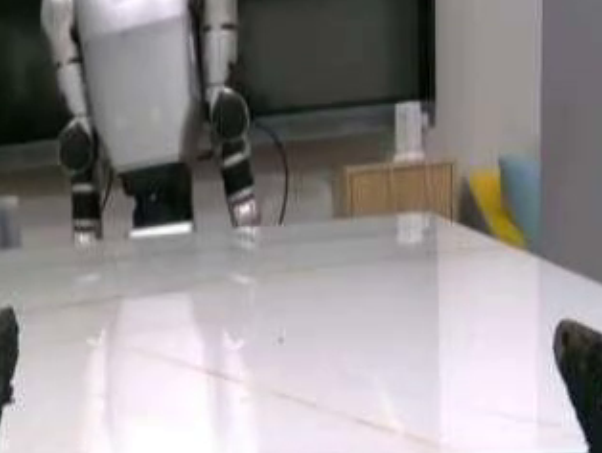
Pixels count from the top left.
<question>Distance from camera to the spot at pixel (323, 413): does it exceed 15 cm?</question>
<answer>Yep</answer>
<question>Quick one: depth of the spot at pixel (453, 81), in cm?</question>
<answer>255.5</answer>
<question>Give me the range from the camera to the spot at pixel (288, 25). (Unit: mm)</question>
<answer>2404</answer>
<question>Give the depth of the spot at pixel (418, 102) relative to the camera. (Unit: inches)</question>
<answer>97.0</answer>
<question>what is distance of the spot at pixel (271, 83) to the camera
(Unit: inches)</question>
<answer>95.2</answer>
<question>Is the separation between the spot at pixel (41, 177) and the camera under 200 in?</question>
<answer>Yep</answer>
